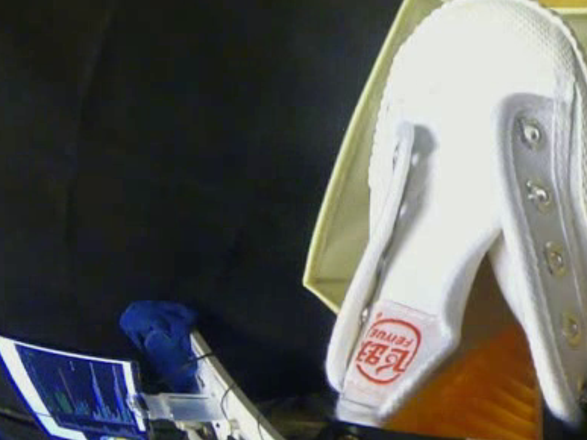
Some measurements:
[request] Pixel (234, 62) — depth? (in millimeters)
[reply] ~926 mm
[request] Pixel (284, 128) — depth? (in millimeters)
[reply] ~1020 mm
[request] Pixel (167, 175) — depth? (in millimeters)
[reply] ~988 mm
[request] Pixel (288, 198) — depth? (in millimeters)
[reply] ~1099 mm
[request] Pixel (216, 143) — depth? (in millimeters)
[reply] ~990 mm
